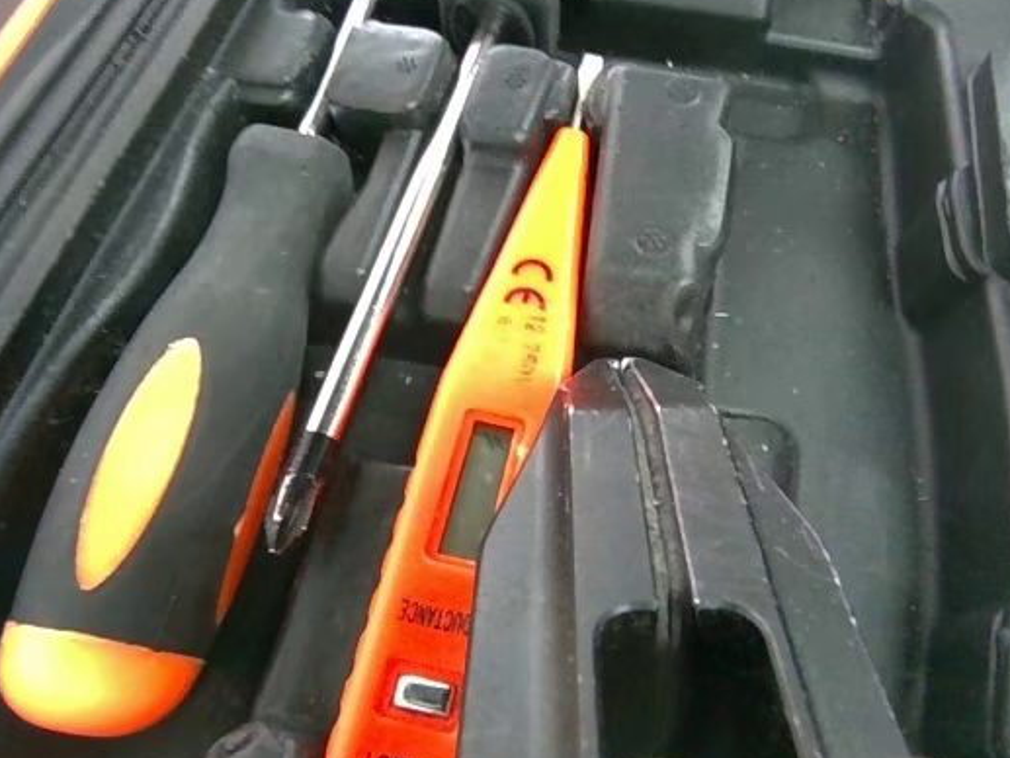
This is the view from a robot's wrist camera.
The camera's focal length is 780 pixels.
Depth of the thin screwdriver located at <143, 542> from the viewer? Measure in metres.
0.088m
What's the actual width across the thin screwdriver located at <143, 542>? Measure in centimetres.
2.3cm
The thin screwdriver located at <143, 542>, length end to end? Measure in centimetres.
9.8cm
